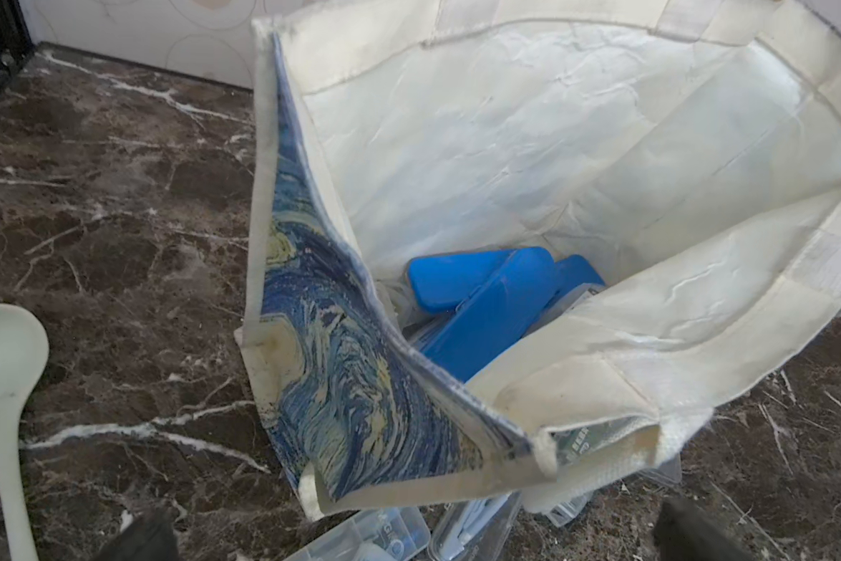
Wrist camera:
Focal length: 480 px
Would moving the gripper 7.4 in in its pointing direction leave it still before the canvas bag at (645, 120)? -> yes
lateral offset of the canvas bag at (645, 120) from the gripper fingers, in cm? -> right by 18.4 cm
